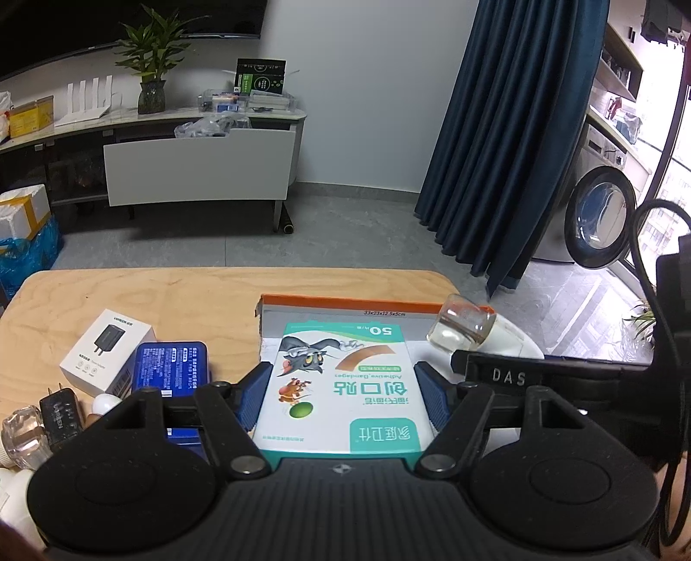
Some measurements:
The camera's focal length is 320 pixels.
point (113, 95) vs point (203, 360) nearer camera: Point (203, 360).
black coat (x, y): Black coat not found.
